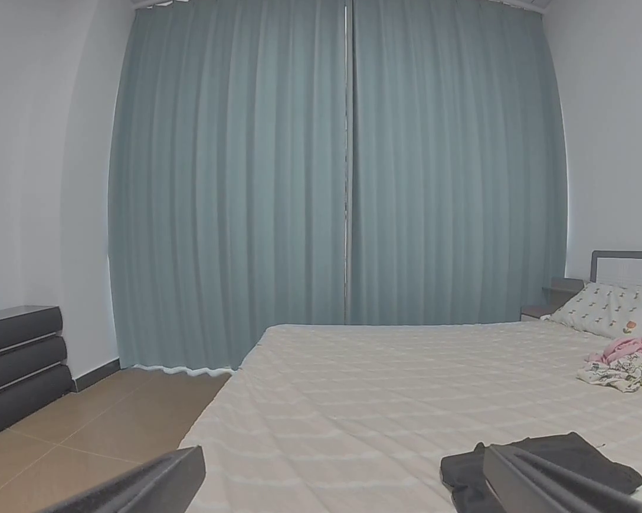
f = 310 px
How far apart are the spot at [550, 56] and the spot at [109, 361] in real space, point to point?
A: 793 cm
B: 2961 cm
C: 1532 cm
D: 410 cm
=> D
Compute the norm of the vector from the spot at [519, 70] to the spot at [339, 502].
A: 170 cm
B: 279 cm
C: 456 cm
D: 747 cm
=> B
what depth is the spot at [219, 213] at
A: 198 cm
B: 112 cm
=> A
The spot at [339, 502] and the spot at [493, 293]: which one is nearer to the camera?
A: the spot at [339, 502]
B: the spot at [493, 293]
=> A
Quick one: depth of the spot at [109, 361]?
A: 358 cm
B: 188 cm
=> B
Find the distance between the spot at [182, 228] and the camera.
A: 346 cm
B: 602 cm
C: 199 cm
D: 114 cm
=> C
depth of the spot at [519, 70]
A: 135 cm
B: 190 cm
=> B
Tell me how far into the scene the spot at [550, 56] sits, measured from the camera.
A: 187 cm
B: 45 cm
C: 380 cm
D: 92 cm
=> A
